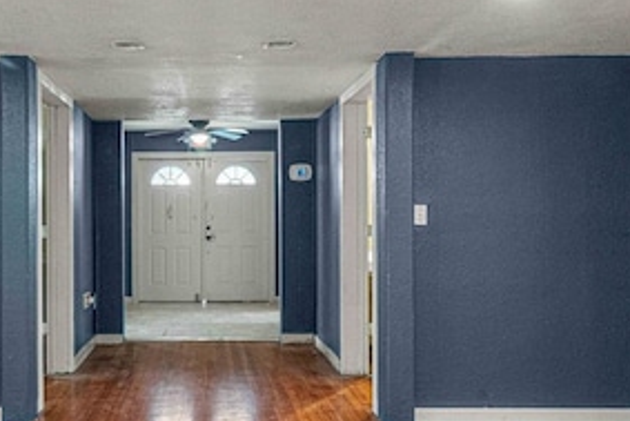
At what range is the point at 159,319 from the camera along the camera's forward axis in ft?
31.6

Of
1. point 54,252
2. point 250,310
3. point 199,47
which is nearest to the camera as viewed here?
point 199,47

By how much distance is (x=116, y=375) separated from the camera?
619 centimetres

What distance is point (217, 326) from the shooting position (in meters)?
9.08

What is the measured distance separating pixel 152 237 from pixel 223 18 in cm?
785

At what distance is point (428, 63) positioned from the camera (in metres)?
5.11

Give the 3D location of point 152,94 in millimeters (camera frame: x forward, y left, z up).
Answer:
(6110, 1326, 939)

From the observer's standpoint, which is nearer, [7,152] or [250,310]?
[7,152]

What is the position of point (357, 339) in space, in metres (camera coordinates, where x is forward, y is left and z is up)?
(6.52, -0.33, -1.08)

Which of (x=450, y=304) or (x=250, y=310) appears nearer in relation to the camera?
(x=450, y=304)

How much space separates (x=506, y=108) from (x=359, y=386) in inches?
92.8

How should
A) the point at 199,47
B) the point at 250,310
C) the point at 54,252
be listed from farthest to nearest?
the point at 250,310
the point at 54,252
the point at 199,47

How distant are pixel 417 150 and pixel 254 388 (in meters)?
2.20

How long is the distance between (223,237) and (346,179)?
17.0 feet

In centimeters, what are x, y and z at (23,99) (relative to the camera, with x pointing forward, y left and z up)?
(461, 183, 70)

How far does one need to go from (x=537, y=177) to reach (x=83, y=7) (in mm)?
3082

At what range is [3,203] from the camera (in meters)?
4.63

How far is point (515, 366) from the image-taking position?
16.7 feet

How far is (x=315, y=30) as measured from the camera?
4117 millimetres

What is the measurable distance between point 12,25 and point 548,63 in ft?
10.9

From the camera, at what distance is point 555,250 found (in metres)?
5.16

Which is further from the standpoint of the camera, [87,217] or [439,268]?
[87,217]

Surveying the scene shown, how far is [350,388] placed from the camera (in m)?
5.94
